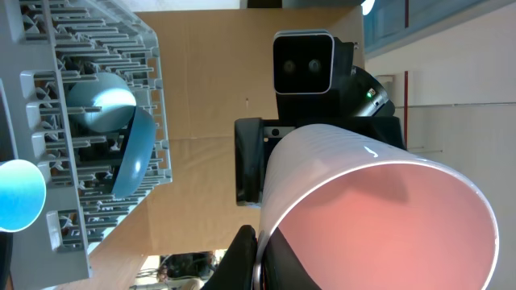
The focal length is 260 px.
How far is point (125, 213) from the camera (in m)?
0.532
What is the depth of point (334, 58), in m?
0.185
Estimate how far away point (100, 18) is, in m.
0.476
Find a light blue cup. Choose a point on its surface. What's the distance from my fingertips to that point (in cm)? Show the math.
Where the fingertips would meet: at (257, 237), depth ~ 9.5 cm
Light blue cup: at (22, 180), depth ~ 30.7 cm
Forward = object depth - fingertip depth = 30.7 - 9.5 = 21.2 cm
Right of the fingertips ~ -28.1 cm
Down from the fingertips ~ 0.9 cm
Distance = sqrt(forward**2 + right**2 + down**2) = sqrt(21.2**2 + (-28.1)**2 + 0.9**2) = 35.2 cm
